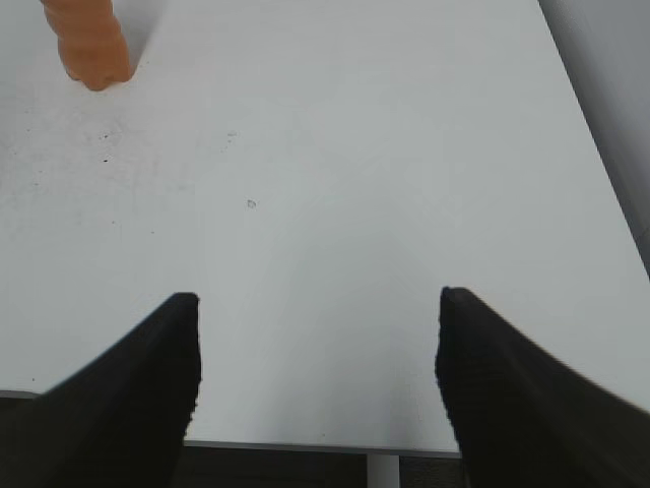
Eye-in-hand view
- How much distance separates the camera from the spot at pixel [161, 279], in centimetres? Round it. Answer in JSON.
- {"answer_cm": 37}
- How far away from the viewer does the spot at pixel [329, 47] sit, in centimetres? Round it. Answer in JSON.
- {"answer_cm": 55}
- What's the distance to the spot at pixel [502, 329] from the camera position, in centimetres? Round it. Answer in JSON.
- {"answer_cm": 10}
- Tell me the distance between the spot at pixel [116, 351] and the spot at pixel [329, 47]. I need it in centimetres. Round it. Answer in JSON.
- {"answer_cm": 51}
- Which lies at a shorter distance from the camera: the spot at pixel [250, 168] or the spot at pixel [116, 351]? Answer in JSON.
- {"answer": "spot at pixel [116, 351]"}
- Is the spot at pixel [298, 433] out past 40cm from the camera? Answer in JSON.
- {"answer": false}
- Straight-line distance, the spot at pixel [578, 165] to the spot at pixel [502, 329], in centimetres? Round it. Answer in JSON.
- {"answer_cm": 43}
